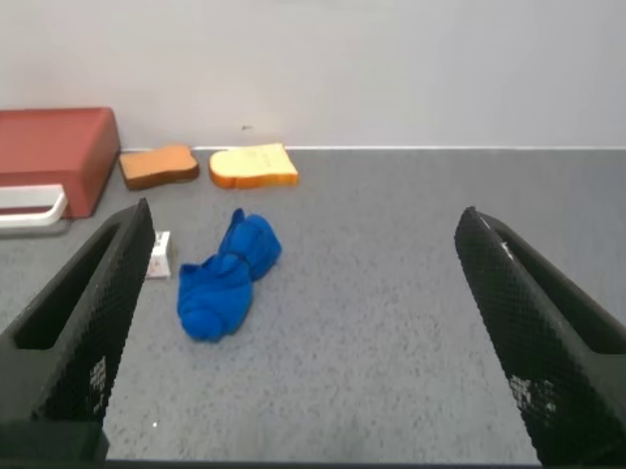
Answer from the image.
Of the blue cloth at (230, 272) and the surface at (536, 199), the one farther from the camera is the surface at (536, 199).
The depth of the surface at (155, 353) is 41 centimeters.
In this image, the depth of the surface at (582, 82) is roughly 77 centimeters.
